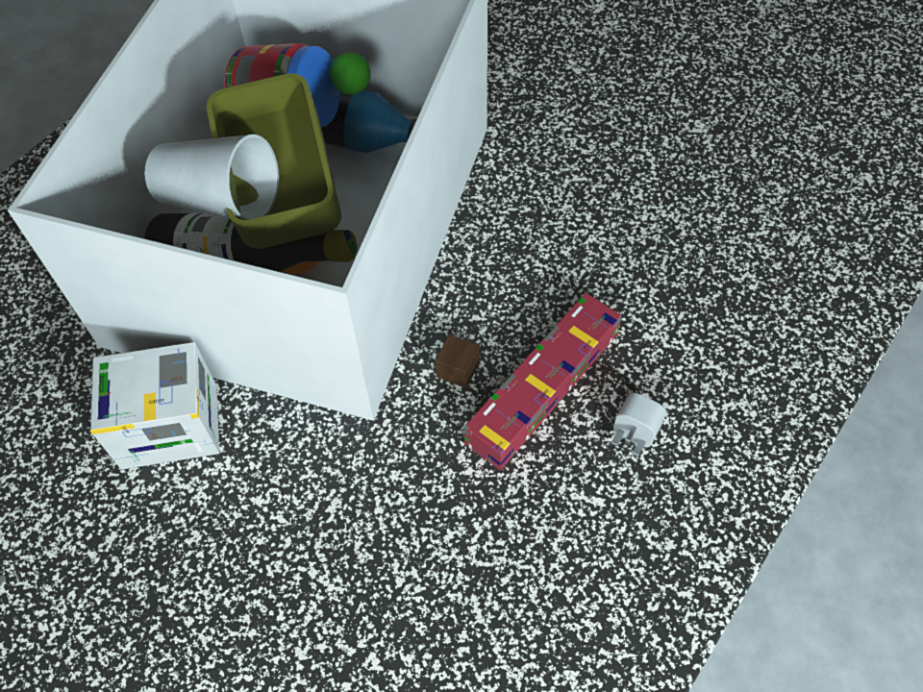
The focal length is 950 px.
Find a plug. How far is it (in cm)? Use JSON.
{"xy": [638, 422], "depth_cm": 87.0}
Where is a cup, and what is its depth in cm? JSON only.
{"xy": [208, 172], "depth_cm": 82.9}
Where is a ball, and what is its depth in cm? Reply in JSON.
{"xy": [350, 73], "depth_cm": 97.6}
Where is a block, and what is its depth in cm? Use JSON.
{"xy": [458, 360], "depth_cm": 91.9}
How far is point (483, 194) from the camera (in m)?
1.069
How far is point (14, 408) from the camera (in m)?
0.938
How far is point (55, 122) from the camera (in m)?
2.002
